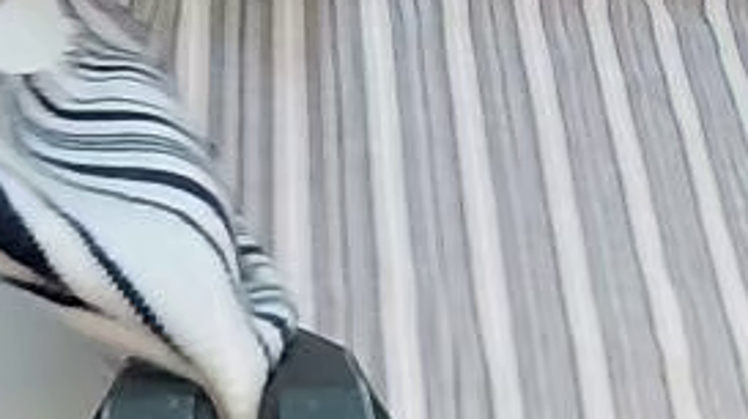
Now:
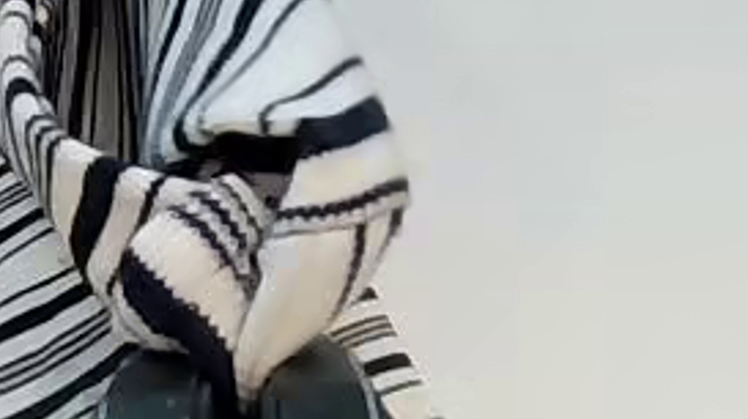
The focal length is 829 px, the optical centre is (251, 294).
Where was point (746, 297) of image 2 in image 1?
out of view
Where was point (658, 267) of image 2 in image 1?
out of view
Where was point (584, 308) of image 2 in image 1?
out of view
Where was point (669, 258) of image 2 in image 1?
out of view
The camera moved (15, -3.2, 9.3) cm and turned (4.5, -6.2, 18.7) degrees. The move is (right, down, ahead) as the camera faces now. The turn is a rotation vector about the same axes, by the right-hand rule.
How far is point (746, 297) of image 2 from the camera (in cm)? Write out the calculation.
Same point in image 1: out of view, so can't triangulate
Estimated depth ≈ 19.4 cm
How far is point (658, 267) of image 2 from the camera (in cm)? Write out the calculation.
Same point in image 1: out of view, so can't triangulate
Estimated depth ≈ 19.8 cm
